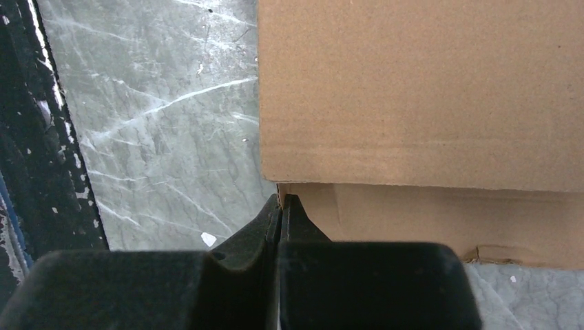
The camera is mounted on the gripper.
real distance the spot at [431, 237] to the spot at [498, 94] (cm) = 10.1
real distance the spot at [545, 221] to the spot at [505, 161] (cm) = 9.8
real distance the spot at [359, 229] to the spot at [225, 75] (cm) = 11.5
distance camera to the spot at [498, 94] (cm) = 9.4
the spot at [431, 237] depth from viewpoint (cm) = 17.0
